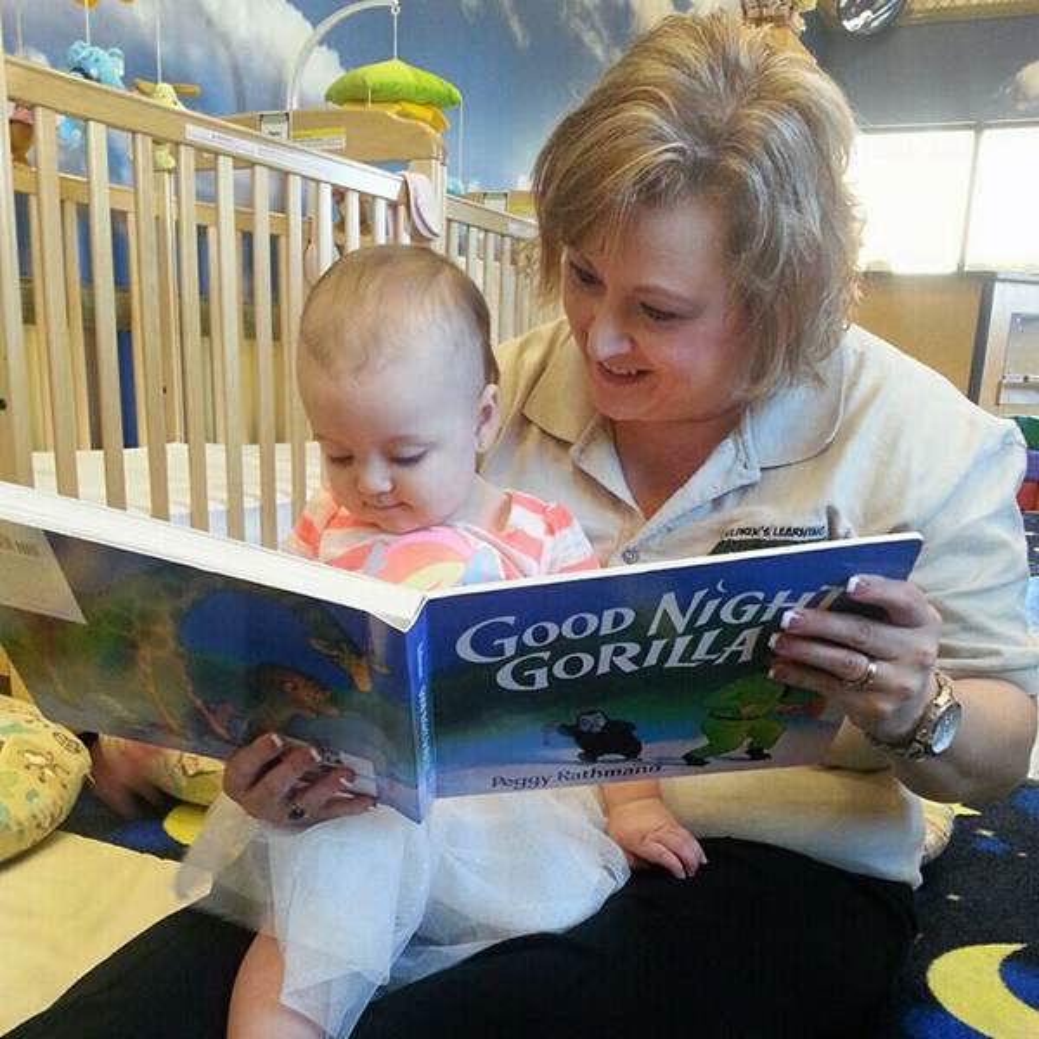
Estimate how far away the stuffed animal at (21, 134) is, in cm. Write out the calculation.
Edge pixels: (21, 105), (21, 163)
Real size ≈ 9.9 cm
Size in pixels = 163 − 105 = 58 px
Focal length ≈ 1000 px
Distance = focal length × real size ÷ size in pixels = 1000 × 9.9 ÷ 58 = 170.7 cm
